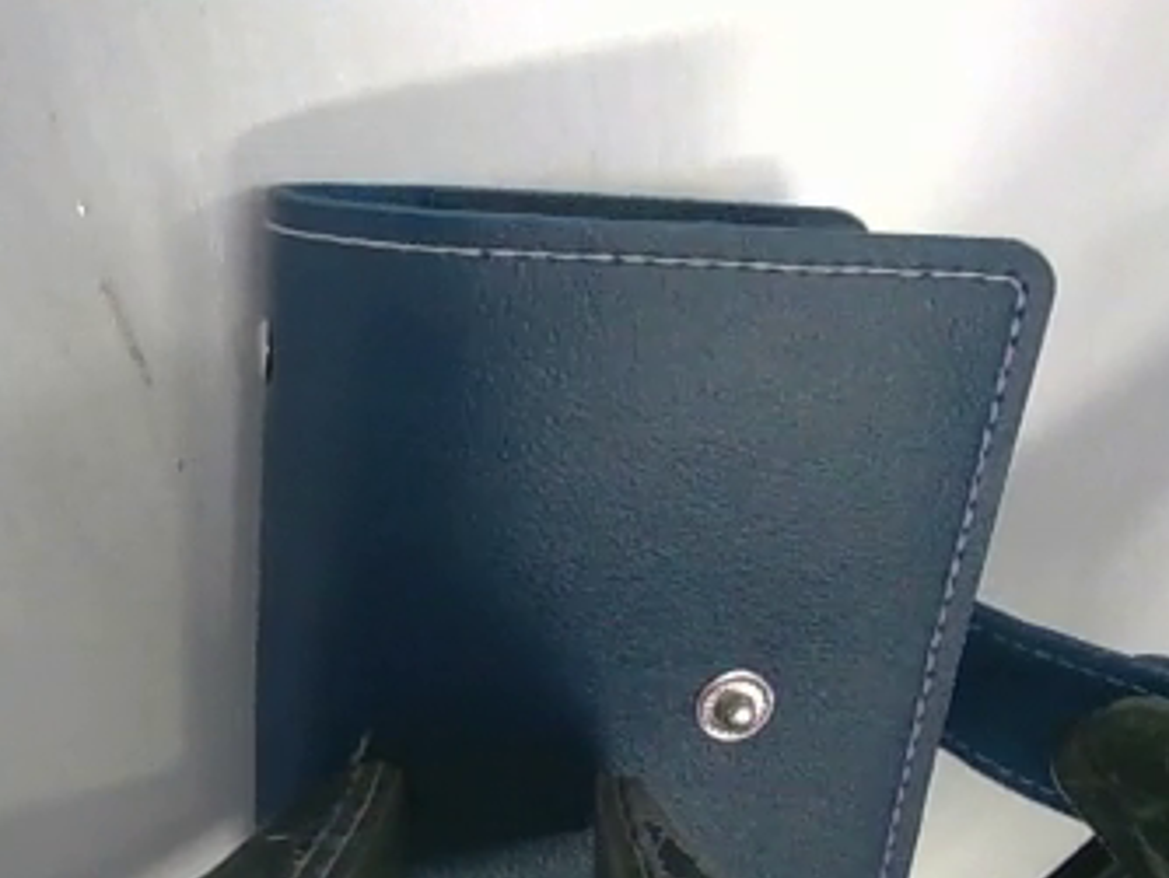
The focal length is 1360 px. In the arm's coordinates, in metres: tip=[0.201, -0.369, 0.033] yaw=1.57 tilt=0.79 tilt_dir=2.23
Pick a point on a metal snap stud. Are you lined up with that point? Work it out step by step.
Metal snap stud: pixel (733, 704)
Going straight down, the gripper lands at: (477, 770)
Offset right in the image ≈ 0.026 m
Offset up in the image ≈ 0.005 m
Image right, in the arm's axes = (cos(yaw), sin(yaw)) = (cos(1.57), sin(1.57)) = (0.001, 1.000)
Image up, in the arm's axes = (-sin(yaw), cos(yaw)) = (-1.000, 0.001)
Move = offset right × image right + offset up × image up = 0.026 × (0.001, 1.000) + 0.005 × (-1.000, 0.001) = (-0.005, 0.026) m
Target = tip + move = (0.201, -0.369) + (-0.005, 0.026) = (0.196, -0.343) m
Distance to move = √((-0.005)² + 0.026²) = 0.026 m
Lined up (within 0.02 m)? 0.026 ≥ 0.02, so no
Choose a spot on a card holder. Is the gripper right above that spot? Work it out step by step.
Card holder: pixel (593, 487)
Going straight down, the gripper lands at: (477, 770)
Offset right in the image ≈ 0.011 m
Offset up in the image ≈ 0.032 m
Image right, in the arm's axes = (cos(yaw), sin(yaw)) = (cos(1.57), sin(1.57)) = (0.001, 1.000)
Image up, in the arm's axes = (-sin(yaw), cos(yaw)) = (-1.000, 0.001)
Move = offset right × image right + offset up × image up = 0.011 × (0.001, 1.000) + 0.032 × (-1.000, 0.001) = (-0.032, 0.011) m
Target = tip + move = (0.201, -0.369) + (-0.032, 0.011) = (0.169, -0.358) m
Distance to move = √((-0.032)² + 0.011²) = 0.034 m
Lined up (within 0.02 m)? 0.034 ≥ 0.02, so no
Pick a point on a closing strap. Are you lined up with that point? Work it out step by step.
Closing strap: pixel (1023, 704)
Going straight down, the gripper lands at: (477, 770)
Offset right in the image ≈ 0.069 m
Offset up in the image ≈ -0.004 m
Image right, in the arm's axes = (cos(yaw), sin(yaw)) = (cos(1.57), sin(1.57)) = (0.001, 1.000)
Image up, in the arm's axes = (-sin(yaw), cos(yaw)) = (-1.000, 0.001)
Move = offset right × image right + offset up × image up = 0.069 × (0.001, 1.000) + (-0.004) × (-1.000, 0.001) = (0.004, 0.069) m
Target = tip + move = (0.201, -0.369) + (0.004, 0.069) = (0.205, -0.300) m
Distance to move = √(0.004² + 0.069²) = 0.069 m
Lined up (within 0.02 m)? 0.069 ≥ 0.02, so no
